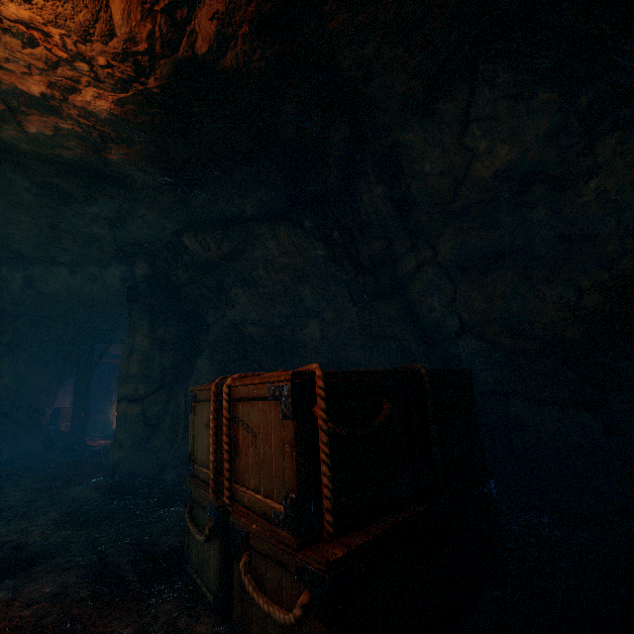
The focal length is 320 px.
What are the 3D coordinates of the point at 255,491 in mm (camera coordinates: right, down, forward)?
(-403, 1138, 2062)

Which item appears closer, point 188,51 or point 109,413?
point 188,51

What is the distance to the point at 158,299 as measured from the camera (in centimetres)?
809

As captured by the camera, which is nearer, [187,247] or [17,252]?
[187,247]

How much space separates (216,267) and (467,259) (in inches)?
205

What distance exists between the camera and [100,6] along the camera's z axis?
2375mm

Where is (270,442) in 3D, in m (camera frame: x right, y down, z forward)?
(-0.28, 0.77, 1.96)

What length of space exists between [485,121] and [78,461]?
12.4 metres

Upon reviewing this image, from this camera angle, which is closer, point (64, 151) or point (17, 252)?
point (64, 151)

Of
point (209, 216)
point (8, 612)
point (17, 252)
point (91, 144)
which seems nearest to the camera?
point (8, 612)

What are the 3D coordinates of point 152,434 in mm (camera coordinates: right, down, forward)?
(-3827, 2724, 7355)

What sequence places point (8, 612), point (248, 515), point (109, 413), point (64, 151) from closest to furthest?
1. point (248, 515)
2. point (8, 612)
3. point (64, 151)
4. point (109, 413)

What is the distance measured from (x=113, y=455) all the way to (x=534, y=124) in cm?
988

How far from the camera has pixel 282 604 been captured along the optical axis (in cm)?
174

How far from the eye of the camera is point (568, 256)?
3.78 meters

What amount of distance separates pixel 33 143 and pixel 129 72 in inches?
95.5

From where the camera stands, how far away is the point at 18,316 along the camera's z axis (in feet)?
32.6

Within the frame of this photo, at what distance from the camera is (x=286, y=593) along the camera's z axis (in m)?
1.73

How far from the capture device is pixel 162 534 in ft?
12.9

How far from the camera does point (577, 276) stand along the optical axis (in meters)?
3.48

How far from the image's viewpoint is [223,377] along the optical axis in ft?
8.80

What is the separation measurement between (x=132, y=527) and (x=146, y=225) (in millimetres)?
5360

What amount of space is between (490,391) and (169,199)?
6433mm
